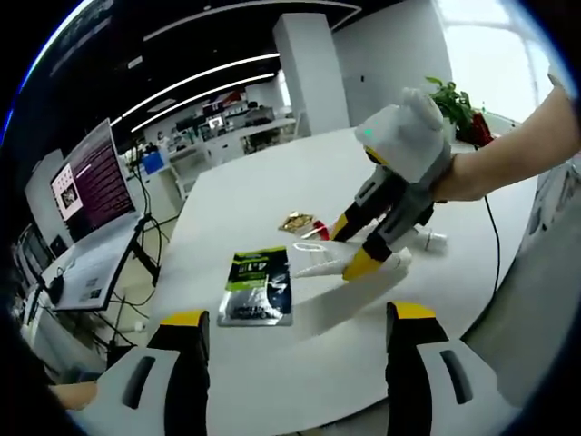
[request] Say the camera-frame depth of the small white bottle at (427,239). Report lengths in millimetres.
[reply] about 264 millimetres
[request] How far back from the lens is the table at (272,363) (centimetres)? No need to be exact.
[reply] about 19 centimetres
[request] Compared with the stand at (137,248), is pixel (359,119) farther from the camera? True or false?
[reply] true
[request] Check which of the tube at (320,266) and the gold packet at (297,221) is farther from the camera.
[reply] the gold packet
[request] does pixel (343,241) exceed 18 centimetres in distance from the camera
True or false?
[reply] true
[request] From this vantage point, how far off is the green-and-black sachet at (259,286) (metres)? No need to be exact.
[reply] about 0.29 metres
